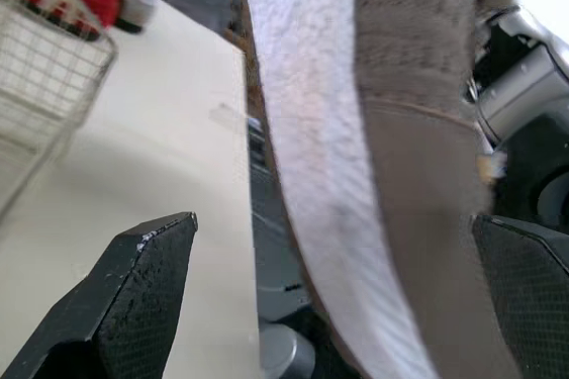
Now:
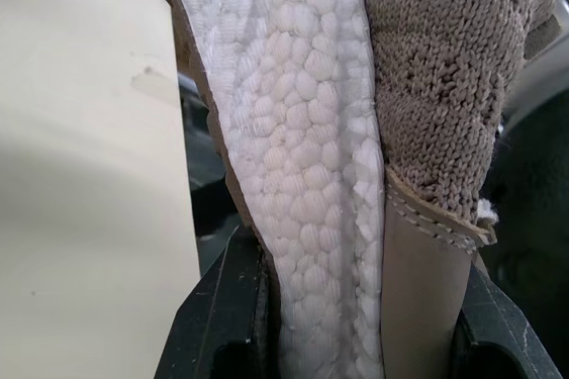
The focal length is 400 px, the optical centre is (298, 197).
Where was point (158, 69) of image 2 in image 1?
[229, 104]
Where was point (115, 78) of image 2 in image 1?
[197, 110]
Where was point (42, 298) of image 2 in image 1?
hidden
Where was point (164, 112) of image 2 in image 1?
[232, 139]
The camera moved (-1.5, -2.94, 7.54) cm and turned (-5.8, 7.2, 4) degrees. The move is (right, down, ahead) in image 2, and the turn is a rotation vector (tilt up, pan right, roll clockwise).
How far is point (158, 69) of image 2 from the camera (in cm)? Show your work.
Same point in image 1: (229, 104)
Lens distortion: small
With the camera's turn undone = (229, 104) rotated by (5.8, -7.2, -4) degrees = (165, 64)
Parallax in x = 165 - 158 = 7 px, too small to triangulate
Depth by eye ≈ 48.5 cm
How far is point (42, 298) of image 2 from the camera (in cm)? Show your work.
Same point in image 1: hidden, so can't triangulate
Depth by eye ≈ 22.2 cm
